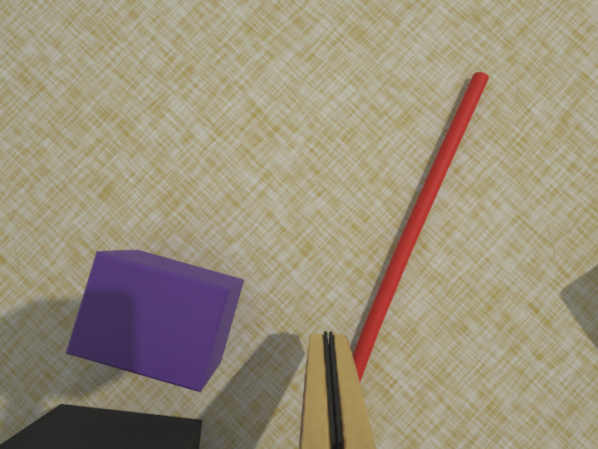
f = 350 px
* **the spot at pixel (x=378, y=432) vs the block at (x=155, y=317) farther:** The spot at pixel (x=378, y=432)
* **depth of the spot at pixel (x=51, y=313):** 149 mm
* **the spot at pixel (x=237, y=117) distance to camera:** 153 mm
